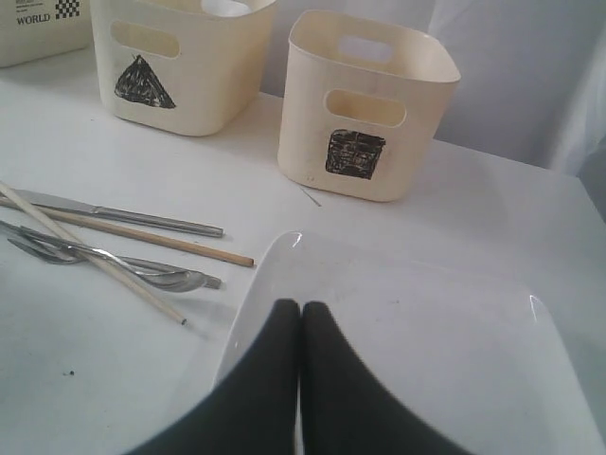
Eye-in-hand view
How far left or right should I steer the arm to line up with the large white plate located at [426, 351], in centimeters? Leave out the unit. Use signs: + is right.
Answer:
+9.6
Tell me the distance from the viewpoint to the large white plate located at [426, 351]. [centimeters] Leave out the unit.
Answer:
35.2
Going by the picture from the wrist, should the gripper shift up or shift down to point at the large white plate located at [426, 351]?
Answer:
down
